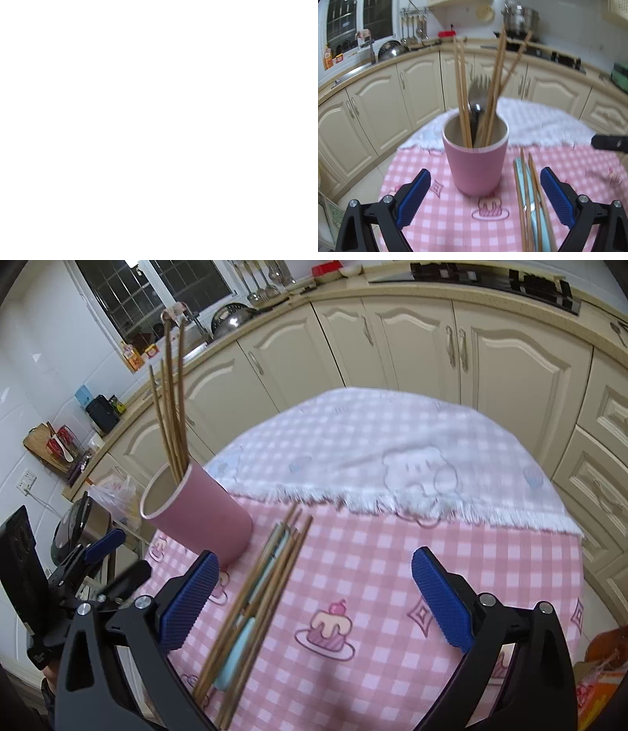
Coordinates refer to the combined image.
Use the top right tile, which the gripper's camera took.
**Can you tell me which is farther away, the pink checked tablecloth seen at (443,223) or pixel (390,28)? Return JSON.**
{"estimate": "pixel (390,28)"}

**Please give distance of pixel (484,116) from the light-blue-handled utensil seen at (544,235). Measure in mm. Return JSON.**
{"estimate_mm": 194}

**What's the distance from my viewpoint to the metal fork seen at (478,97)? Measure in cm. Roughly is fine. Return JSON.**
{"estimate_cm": 19}

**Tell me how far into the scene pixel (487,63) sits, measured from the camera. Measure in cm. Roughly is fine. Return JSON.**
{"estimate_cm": 91}

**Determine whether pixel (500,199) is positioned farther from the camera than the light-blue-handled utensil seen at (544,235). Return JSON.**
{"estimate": true}

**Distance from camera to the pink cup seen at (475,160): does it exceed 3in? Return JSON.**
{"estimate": true}

